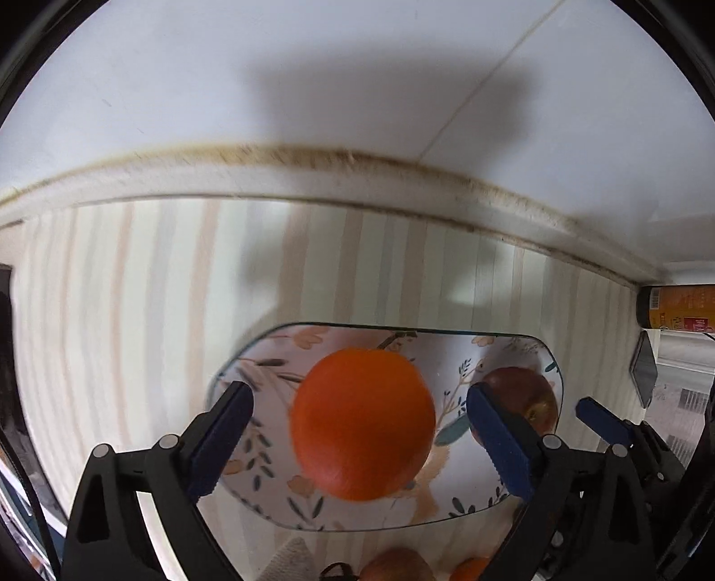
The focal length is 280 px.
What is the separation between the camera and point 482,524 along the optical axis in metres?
0.193

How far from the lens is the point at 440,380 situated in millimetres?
181

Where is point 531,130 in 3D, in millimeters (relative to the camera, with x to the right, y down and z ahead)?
(76, -72, 89)

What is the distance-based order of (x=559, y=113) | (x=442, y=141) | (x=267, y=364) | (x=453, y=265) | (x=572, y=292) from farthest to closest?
1. (x=572, y=292)
2. (x=453, y=265)
3. (x=267, y=364)
4. (x=442, y=141)
5. (x=559, y=113)

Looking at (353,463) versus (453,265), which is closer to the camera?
(353,463)

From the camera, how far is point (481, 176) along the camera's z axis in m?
0.144

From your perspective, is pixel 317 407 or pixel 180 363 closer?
pixel 317 407

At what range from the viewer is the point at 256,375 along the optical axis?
15.3 centimetres

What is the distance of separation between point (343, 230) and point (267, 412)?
131 mm

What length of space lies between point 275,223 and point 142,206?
11.4 cm

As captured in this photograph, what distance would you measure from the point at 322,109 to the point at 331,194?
70 millimetres

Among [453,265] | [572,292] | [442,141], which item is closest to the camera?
[442,141]

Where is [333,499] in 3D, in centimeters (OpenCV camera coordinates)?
(-1.8, 15.6, 16.3)

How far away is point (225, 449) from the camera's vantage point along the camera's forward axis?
0.079 metres

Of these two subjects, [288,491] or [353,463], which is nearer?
[353,463]

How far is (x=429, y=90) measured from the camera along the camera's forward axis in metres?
0.083

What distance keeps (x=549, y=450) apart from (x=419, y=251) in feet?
0.498

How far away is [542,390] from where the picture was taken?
0.449ft

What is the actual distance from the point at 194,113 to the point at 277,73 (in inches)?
2.01

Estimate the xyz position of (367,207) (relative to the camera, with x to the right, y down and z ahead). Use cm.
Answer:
(0.7, -5.7, 18.5)

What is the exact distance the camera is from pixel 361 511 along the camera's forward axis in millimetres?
159

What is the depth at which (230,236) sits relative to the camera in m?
0.170
